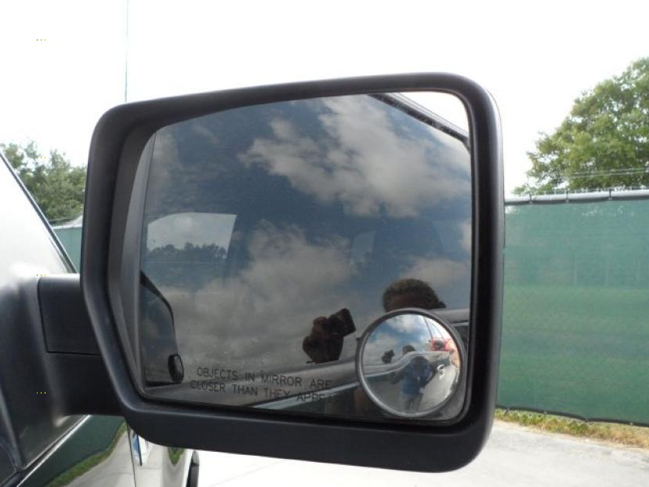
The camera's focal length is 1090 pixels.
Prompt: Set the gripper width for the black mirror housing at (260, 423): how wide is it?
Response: around 25.6 centimeters

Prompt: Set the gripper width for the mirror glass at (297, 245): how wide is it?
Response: around 23.7 centimeters

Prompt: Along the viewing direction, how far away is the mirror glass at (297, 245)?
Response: around 66.4 centimeters

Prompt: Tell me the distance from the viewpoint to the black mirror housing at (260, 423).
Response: around 62.6 centimeters

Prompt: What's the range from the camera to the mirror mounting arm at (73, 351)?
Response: around 70.1 centimeters

